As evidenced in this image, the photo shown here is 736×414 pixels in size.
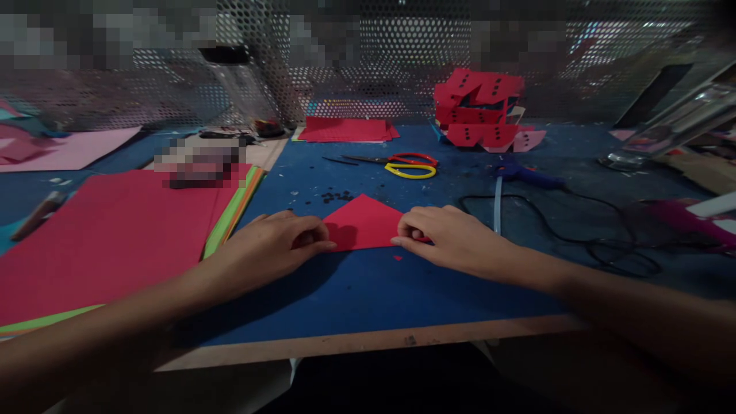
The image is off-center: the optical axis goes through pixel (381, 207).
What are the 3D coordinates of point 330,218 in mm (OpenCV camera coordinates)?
(-76, 21, 267)

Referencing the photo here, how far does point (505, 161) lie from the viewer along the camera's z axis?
0.35 meters

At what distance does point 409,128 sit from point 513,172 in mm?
318

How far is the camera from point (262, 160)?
1.256ft

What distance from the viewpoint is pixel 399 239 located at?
223 mm

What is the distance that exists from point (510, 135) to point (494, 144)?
0.105 feet

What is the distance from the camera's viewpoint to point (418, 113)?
0.57 metres

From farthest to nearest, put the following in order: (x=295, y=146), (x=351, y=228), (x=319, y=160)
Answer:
1. (x=295, y=146)
2. (x=319, y=160)
3. (x=351, y=228)

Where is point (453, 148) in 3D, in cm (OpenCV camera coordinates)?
(17.0, -18.5, 42.8)

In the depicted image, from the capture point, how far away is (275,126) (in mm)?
439

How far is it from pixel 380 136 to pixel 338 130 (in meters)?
0.11

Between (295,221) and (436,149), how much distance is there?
0.38 meters

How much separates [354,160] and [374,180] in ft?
0.30

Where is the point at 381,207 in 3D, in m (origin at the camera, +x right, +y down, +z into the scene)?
(-0.001, -0.002, 0.285)

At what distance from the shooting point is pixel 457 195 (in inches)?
11.98

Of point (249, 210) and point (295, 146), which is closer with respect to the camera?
point (249, 210)

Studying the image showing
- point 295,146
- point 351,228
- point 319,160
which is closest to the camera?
point 351,228

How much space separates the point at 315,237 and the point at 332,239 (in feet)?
0.08

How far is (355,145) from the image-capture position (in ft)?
1.41

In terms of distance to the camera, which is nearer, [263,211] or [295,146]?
[263,211]

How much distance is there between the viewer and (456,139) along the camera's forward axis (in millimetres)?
386

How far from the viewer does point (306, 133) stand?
0.46m
